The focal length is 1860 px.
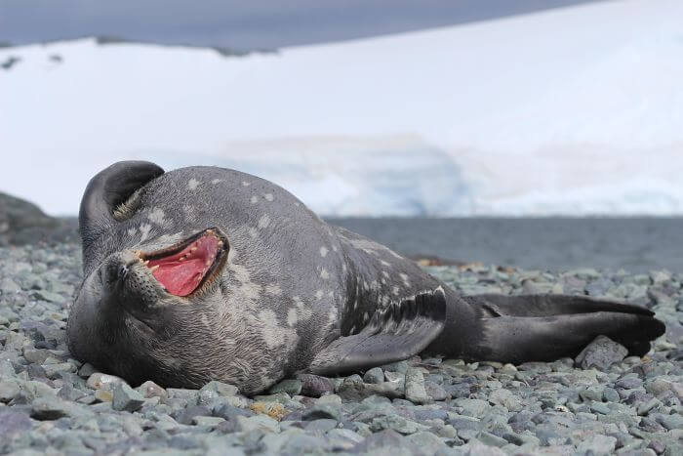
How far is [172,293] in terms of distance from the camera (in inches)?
268

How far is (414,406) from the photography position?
24.5 ft

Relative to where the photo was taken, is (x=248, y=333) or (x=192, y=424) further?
(x=248, y=333)

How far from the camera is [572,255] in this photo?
69250 mm

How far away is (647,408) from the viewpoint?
7.69 meters

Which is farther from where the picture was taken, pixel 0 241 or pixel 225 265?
pixel 0 241

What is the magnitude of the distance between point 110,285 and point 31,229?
2035cm

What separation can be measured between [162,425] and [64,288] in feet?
25.0

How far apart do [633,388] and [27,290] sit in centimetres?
533

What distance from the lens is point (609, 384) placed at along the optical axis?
359 inches

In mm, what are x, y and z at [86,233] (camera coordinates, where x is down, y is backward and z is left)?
(28, -8750, 1201)

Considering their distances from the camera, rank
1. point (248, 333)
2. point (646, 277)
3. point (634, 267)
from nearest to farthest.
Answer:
point (248, 333)
point (646, 277)
point (634, 267)

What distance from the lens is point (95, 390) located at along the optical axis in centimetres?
715

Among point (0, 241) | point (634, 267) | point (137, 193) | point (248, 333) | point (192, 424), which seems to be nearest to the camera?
point (192, 424)

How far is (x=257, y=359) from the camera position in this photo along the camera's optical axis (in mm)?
7348

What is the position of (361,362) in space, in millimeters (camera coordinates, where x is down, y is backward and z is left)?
(603, -8320, -90)

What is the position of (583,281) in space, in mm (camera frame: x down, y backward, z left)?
(514, -17797, -2321)

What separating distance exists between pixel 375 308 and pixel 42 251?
12.6 m

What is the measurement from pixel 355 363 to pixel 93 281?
1.30 m

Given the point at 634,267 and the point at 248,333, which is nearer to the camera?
the point at 248,333

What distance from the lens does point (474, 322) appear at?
10.4m

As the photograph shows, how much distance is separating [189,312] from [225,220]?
1.26 metres

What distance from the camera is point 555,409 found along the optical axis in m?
7.82
